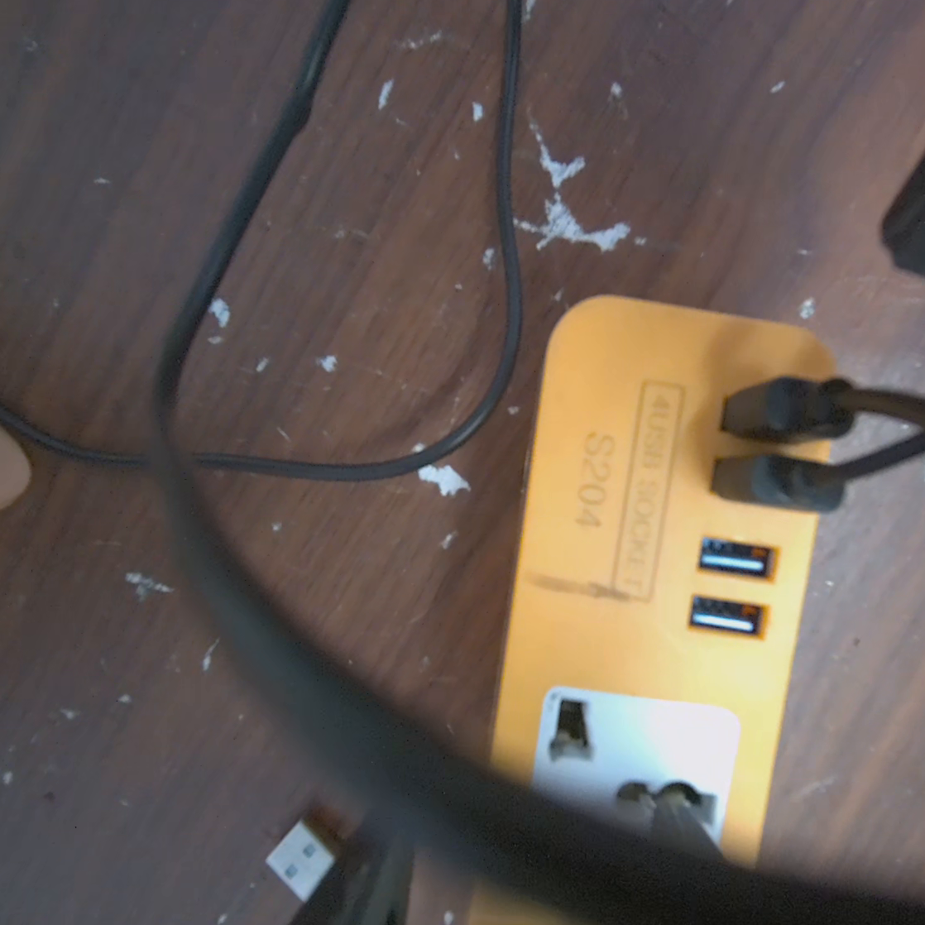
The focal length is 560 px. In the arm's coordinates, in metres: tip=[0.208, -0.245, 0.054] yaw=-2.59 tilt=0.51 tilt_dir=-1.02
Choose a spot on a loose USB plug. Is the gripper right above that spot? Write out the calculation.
Loose USB plug: at (302, 860)
Spot straight below the gripper: (524, 780)
Offset right in the picture ≈ -0.051 m
Offset up in the picture ≈ -0.030 m
Picture right, in the arm's axes = (cos(yaw), sin(yaw)) = (cos(-2.59), sin(-2.59)) = (-0.852, -0.524)
Picture up, in the arm's axes = (-sin(yaw), cos(yaw)) = (0.524, -0.852)
Move = offset right * picture right + offset up * picture up = -0.051 * (-0.852, -0.524) + (-0.030) * (0.524, -0.852) = (0.028, 0.052) m
Goal = tip + move = (0.208, -0.245) + (0.028, 0.052) = (0.236, -0.193) m
Distance to move = sqrt(0.028^2 + 0.052^2) = 0.059 m
Lined up (within 0.02 m)? 0.059 >= 0.02, so no
